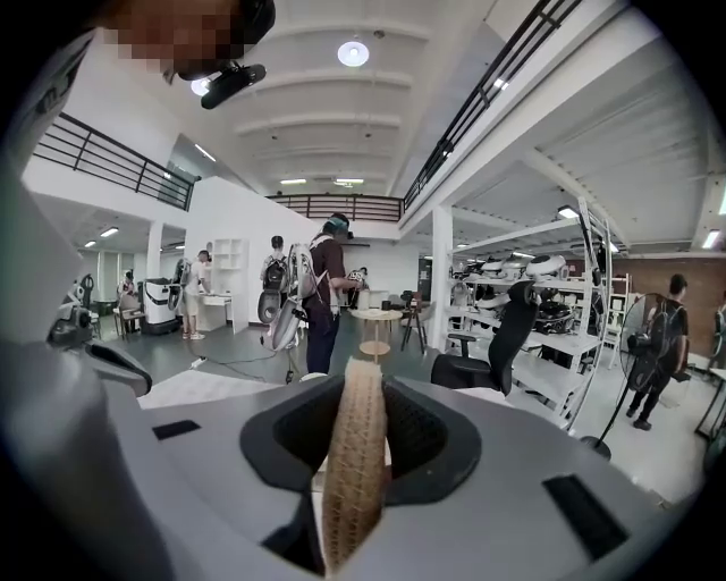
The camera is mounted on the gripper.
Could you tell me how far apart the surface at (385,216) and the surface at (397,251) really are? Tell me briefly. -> The distance is about 1.32 metres.
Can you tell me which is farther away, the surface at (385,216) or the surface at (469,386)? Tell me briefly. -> It's the surface at (385,216).
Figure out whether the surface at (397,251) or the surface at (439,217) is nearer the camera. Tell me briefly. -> The surface at (439,217), it seems.
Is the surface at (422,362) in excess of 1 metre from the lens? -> Yes.
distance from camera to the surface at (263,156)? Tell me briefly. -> Depth: 5.01 metres.
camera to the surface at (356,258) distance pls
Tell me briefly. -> The camera is 5.51 metres from the surface at (356,258).
